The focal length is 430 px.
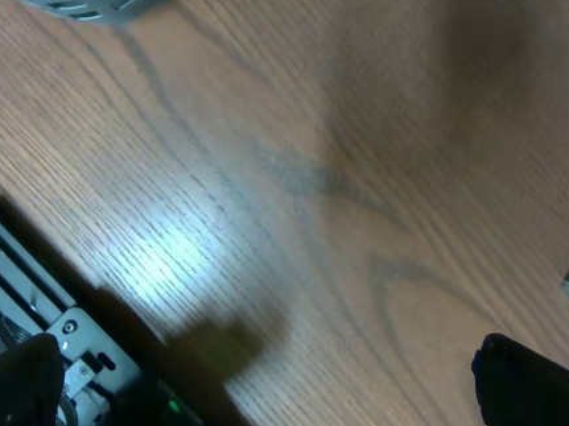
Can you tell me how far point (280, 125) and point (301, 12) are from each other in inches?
3.24

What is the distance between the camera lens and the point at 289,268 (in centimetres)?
32.1

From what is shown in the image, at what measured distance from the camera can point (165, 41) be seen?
30.8 cm

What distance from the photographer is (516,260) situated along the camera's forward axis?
0.320 meters

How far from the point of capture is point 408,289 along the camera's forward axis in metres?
0.322

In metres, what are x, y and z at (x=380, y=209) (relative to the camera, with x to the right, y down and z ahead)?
(0.070, -0.003, 0.317)

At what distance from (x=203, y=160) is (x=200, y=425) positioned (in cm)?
19.0

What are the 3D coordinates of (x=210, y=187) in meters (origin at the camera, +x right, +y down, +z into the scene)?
(-0.055, -0.019, 0.317)

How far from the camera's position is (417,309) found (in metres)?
0.323

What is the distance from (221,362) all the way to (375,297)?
0.127 meters

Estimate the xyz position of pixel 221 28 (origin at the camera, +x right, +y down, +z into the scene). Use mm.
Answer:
(-46, -134, 308)

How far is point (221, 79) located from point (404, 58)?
13.3 centimetres

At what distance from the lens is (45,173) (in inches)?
12.47

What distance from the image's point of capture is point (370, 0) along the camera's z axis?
1.004 ft

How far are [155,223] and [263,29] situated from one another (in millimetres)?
163

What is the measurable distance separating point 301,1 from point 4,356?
0.297m

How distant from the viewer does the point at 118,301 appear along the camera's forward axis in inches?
12.76

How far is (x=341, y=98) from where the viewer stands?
1.021 feet
